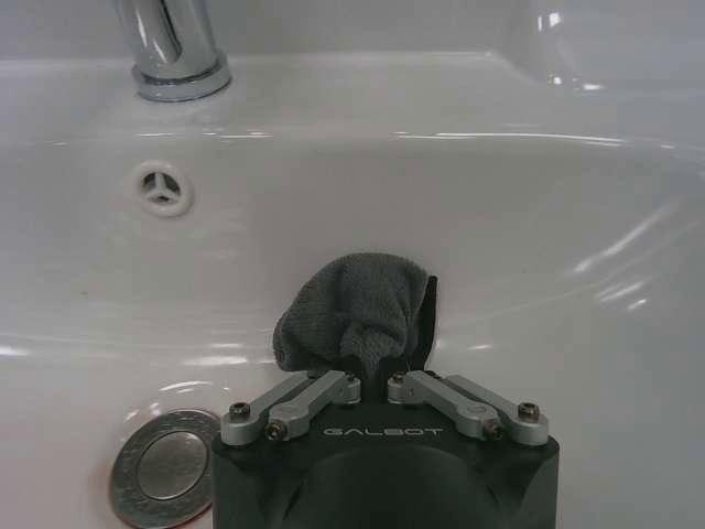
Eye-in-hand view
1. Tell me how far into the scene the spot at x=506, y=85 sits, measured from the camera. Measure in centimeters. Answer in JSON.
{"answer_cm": 20.6}
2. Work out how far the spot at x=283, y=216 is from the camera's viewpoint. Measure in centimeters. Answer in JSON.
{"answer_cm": 21.1}
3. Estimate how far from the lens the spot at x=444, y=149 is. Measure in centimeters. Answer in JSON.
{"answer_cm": 20.0}
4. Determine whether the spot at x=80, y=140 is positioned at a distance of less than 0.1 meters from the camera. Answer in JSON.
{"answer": false}
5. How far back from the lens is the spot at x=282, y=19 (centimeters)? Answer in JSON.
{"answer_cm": 22.9}
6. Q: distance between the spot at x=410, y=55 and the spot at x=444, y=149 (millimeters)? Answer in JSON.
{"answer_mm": 63}
